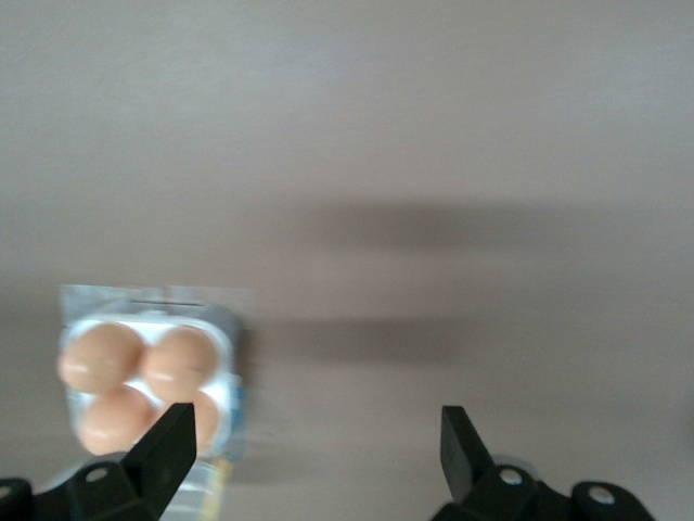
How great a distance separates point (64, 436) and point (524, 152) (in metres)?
0.390

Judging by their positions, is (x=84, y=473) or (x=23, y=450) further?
(x=23, y=450)

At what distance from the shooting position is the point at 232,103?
257 millimetres

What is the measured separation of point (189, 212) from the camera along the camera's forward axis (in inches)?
10.80

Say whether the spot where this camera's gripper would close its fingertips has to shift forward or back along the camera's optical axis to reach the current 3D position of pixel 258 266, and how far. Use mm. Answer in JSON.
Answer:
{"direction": "forward", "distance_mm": 121}

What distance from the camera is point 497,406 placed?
0.316 meters

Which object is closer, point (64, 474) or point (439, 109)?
point (439, 109)

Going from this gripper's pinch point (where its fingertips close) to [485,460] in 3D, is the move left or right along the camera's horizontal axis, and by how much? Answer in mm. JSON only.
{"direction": "right", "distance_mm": 48}

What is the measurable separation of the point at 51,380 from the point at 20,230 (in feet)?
0.366

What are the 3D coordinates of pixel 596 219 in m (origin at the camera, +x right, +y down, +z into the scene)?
(0.165, -0.028, 0.279)

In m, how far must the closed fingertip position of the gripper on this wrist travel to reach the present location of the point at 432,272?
0.150

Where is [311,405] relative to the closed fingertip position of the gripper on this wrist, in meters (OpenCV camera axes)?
(-0.018, 0.047, 0.150)

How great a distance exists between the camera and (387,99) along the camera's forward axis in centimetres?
25.7

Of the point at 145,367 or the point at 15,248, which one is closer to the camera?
the point at 145,367

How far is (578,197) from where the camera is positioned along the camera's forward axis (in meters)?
0.274

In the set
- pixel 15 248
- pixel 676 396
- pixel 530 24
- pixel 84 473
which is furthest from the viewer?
pixel 676 396

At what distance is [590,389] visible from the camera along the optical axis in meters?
0.313

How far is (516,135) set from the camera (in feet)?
0.864

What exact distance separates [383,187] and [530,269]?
0.384 feet

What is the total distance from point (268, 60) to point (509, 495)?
9.77 inches

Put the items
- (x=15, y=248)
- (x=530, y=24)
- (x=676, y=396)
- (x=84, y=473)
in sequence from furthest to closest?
(x=676, y=396) > (x=15, y=248) > (x=530, y=24) > (x=84, y=473)

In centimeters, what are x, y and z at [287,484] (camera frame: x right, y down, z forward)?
(-4.9, 17.7, 33.2)

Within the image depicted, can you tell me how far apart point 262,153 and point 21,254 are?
0.586 ft

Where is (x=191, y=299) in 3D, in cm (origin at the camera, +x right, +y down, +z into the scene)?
(-11.0, 2.6, 29.1)

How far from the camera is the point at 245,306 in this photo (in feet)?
0.960

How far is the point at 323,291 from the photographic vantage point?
29.0 centimetres

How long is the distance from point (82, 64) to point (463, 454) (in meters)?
0.290
